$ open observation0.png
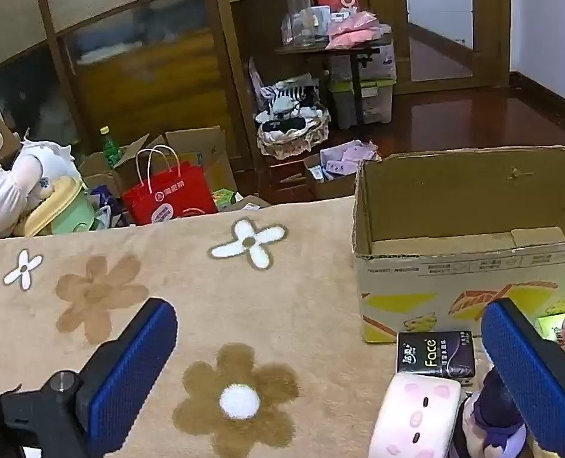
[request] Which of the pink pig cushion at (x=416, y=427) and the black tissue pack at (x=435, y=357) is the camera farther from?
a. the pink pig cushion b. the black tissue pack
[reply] b. the black tissue pack
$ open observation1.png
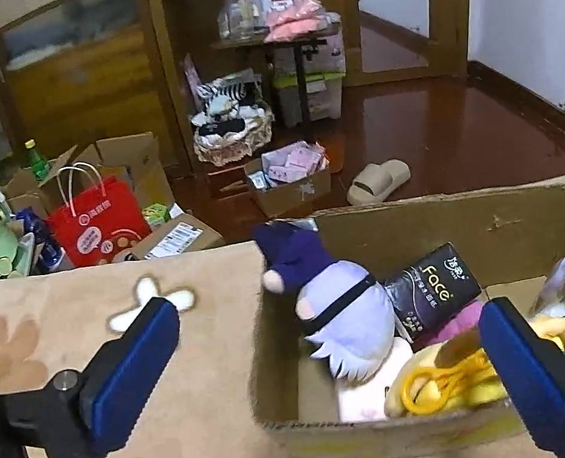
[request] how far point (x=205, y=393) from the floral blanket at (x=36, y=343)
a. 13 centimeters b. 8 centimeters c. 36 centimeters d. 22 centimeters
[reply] d. 22 centimeters
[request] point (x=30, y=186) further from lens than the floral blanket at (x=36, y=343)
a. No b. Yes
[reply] b. Yes
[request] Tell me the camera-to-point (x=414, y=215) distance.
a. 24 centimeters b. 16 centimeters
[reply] a. 24 centimeters
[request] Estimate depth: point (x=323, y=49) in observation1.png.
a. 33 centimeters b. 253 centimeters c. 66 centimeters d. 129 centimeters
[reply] d. 129 centimeters
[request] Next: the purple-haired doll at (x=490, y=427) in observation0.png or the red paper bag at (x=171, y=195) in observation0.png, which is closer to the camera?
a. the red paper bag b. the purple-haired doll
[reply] b. the purple-haired doll
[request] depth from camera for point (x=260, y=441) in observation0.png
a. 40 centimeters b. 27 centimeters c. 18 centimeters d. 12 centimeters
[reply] b. 27 centimeters
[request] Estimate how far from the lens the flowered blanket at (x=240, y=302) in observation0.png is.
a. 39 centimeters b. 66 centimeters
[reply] a. 39 centimeters
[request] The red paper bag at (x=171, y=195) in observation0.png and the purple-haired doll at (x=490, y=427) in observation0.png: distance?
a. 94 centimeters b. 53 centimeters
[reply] a. 94 centimeters
